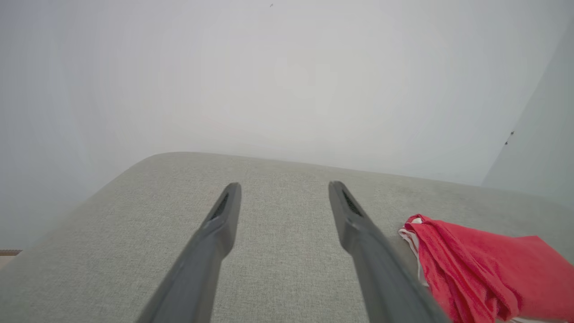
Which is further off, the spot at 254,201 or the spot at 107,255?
spot at 254,201
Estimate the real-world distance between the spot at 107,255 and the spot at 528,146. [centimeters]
122.8
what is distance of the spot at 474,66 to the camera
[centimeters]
58.9
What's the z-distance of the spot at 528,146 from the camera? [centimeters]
77.1
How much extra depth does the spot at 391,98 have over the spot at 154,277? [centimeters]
40.1
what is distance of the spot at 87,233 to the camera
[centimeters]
27.3
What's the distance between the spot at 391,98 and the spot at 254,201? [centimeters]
50.1
